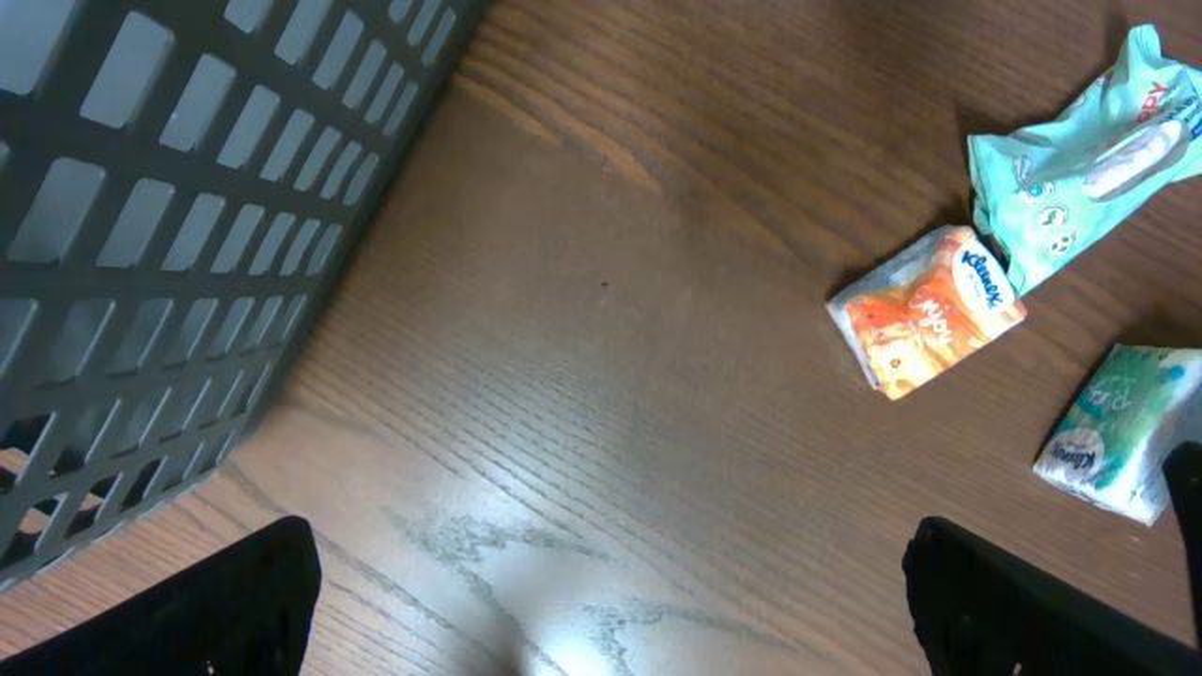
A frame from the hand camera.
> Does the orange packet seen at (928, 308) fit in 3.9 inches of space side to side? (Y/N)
Y
